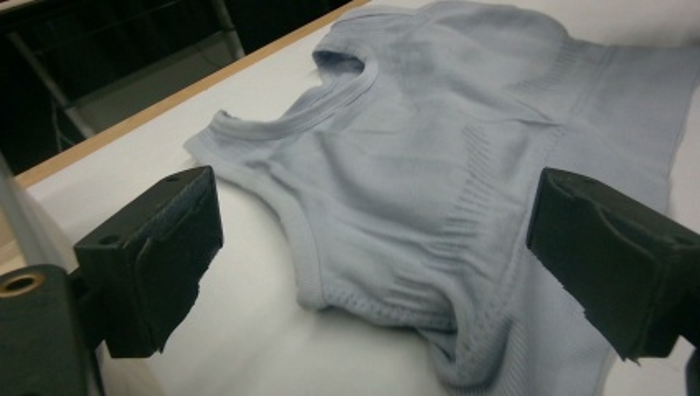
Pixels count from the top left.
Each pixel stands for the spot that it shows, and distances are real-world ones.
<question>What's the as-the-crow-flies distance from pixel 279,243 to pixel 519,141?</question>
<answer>It's about 15.9 centimetres.</answer>
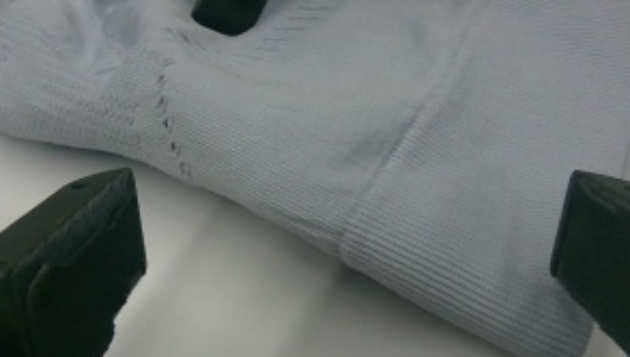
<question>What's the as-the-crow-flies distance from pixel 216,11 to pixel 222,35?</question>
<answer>It's about 0.9 centimetres.</answer>
